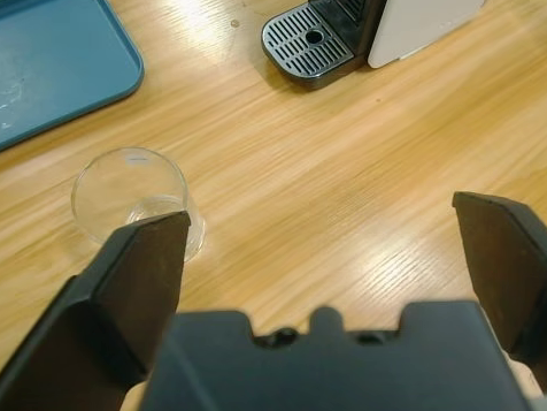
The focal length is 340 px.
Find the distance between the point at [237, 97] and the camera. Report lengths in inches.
14.7 inches.

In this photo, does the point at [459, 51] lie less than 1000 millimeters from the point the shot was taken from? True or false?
True.

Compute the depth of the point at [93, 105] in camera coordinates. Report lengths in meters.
0.354 meters.

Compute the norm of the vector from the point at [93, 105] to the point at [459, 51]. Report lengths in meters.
0.408 meters.

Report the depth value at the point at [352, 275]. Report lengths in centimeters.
30.8 centimeters.

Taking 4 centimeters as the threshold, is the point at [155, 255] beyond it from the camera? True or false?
True.

